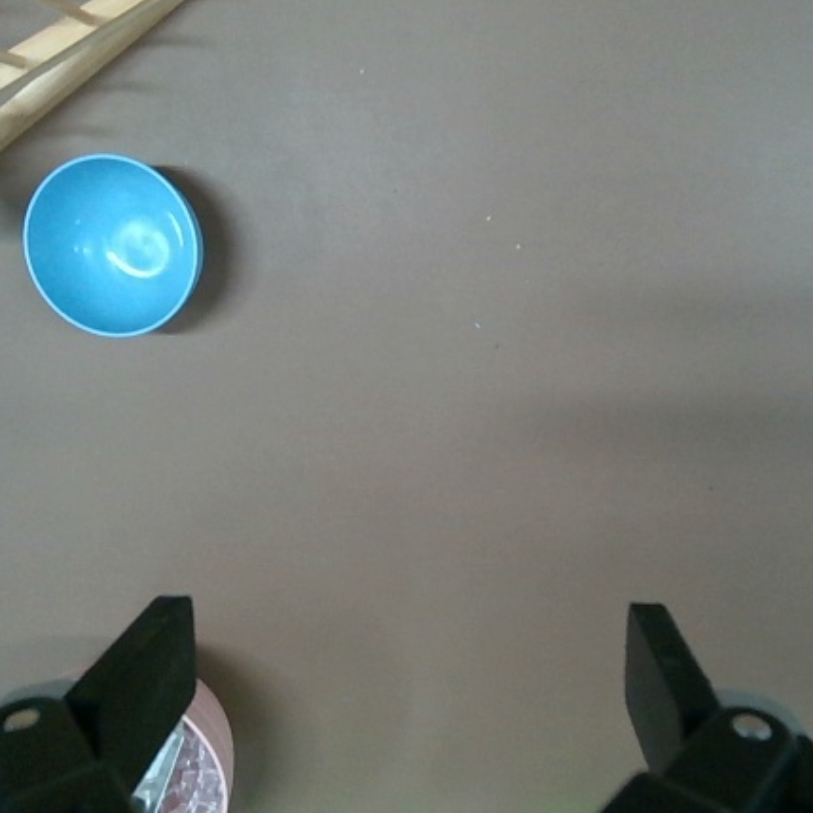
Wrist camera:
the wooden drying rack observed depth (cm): 52.6
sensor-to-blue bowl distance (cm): 58.5
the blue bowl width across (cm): 13.3
